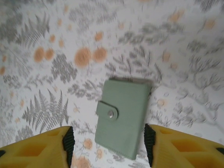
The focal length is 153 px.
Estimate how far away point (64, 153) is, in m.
0.076
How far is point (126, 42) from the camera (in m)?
0.263
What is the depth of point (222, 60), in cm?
18.9
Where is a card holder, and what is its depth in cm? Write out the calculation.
Position in the image: (123, 115)
Edge pixels: (113, 151), (128, 78)
Apparent size = √((128 − 113)² + (151 − 78)²) = 75 px
Actual size ≈ 11.3 cm
Depth = focal length × actual size ÷ apparent size = 153 × 11.3 ÷ 75 = 23.1 cm
